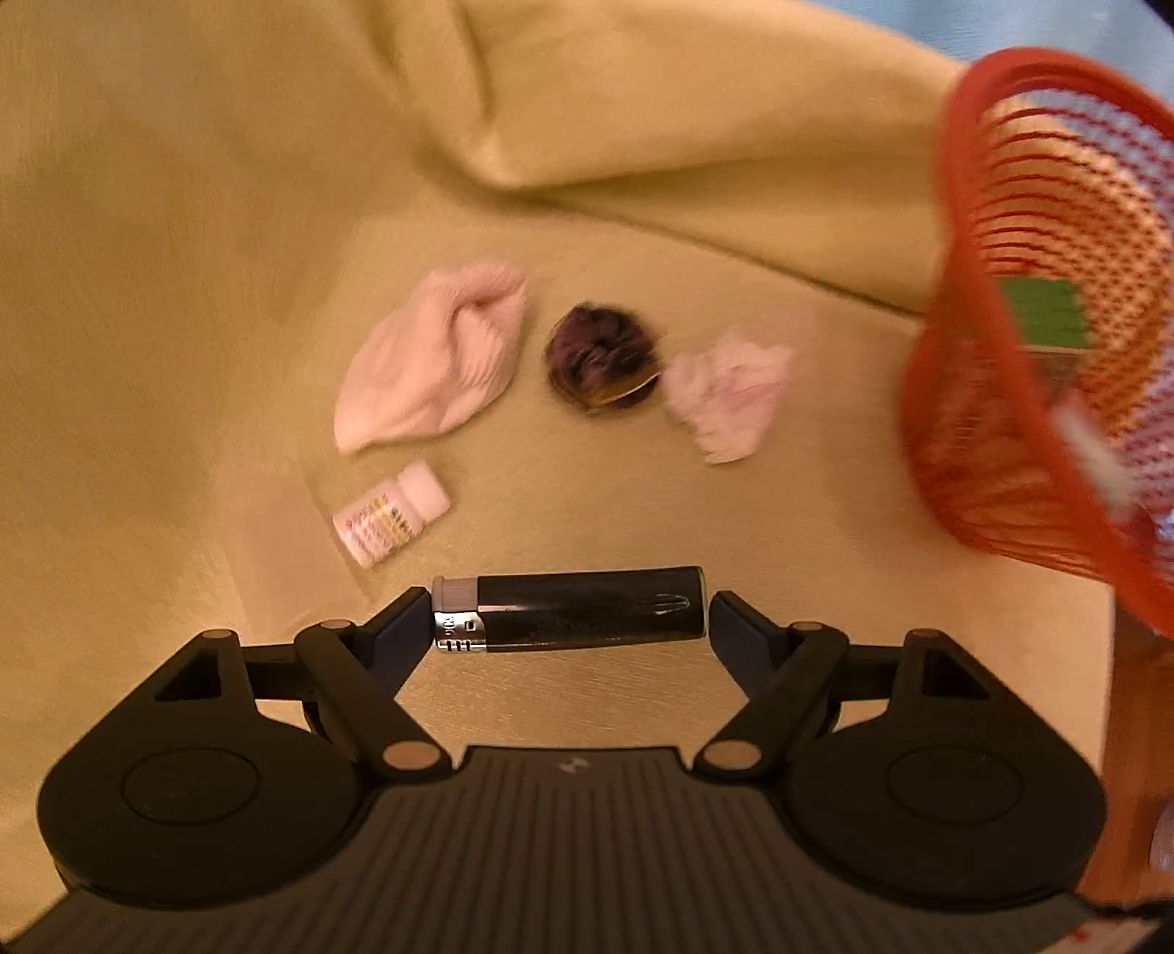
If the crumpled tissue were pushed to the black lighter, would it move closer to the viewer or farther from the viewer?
closer
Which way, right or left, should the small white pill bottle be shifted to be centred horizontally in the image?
right
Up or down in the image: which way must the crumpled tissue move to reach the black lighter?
down
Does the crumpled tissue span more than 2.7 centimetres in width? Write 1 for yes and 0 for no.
1
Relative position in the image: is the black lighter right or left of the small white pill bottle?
right
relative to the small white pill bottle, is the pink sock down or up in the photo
up
